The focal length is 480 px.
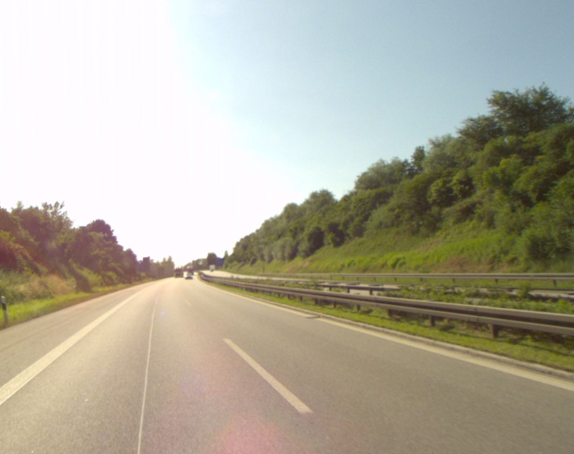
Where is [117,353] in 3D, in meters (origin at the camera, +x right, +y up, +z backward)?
(-3.57, -2.65, -9.30)

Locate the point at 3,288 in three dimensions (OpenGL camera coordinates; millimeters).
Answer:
(-16103, -3379, -23856)

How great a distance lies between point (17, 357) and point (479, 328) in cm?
887

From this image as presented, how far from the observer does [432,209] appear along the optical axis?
2421 inches

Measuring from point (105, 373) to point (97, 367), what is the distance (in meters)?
0.52

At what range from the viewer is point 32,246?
38.6m

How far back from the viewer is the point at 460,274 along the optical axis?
41.5m

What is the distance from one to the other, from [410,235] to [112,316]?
47746mm

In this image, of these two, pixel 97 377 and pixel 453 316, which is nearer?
pixel 97 377

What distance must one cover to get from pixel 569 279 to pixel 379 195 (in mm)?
53082

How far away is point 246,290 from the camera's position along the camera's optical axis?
1459 inches

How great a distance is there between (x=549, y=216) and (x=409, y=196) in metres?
26.6

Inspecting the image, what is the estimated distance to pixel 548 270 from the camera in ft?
111

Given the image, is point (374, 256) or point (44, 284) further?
point (374, 256)

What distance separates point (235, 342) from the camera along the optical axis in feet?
37.7

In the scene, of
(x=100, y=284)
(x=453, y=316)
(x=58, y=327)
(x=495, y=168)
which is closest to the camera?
(x=453, y=316)

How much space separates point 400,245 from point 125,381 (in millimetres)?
56153

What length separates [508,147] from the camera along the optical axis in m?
49.3

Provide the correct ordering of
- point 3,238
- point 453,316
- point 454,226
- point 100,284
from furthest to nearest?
point 100,284, point 454,226, point 3,238, point 453,316

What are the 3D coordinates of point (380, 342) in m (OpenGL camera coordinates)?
(1.95, -2.73, -11.91)

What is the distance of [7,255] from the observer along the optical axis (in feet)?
104

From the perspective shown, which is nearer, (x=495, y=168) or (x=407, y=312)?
(x=407, y=312)

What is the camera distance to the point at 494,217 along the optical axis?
153 ft
